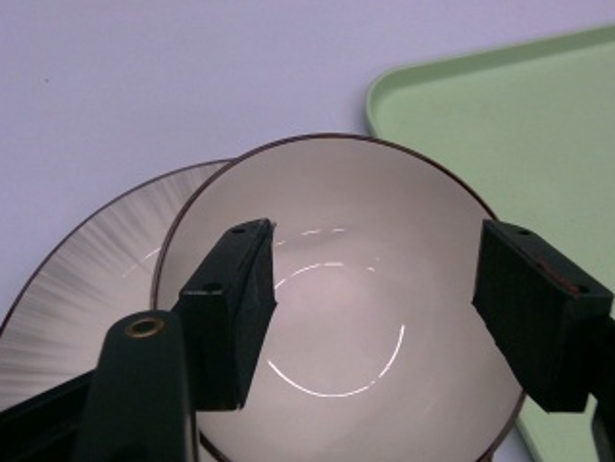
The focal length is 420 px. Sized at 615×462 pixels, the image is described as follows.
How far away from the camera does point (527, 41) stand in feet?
0.88

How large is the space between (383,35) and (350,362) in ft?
0.70

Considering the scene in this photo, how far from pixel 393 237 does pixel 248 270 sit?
0.359 feet

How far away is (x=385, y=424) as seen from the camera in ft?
0.52

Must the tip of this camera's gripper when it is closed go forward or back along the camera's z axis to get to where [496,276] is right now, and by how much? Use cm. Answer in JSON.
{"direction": "back", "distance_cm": 2.1}

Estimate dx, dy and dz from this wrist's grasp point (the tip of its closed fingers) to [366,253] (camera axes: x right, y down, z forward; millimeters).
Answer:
(9, 4, 80)

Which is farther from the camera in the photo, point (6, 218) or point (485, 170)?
point (485, 170)

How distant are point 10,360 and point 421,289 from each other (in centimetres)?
15.9

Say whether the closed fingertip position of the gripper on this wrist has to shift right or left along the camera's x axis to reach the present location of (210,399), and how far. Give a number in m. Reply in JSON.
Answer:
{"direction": "left", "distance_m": 0.036}

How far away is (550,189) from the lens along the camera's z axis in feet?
0.75

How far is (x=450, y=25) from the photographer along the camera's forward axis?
28.4cm

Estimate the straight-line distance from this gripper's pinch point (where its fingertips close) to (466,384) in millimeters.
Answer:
71

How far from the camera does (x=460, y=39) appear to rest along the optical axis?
279 mm

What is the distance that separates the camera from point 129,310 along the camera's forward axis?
0.599 feet

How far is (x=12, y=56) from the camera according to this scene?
0.25 m

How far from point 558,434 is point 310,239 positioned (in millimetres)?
138

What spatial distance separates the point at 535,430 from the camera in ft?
0.57

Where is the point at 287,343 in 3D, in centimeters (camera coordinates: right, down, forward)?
(-0.8, 4.8, 18.0)

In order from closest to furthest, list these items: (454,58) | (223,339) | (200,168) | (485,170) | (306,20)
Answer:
1. (223,339)
2. (200,168)
3. (485,170)
4. (454,58)
5. (306,20)

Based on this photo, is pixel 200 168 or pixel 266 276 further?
pixel 200 168

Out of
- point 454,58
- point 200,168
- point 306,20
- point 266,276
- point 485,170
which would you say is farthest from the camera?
point 306,20

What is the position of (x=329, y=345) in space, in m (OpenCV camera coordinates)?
(0.010, 0.050, 0.180)

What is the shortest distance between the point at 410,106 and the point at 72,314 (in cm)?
20.5

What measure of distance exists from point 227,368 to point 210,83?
0.21 metres

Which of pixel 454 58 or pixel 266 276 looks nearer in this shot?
pixel 266 276

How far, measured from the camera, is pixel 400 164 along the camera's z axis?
0.15m

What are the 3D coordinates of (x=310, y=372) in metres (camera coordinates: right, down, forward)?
(0.001, 0.059, 0.175)
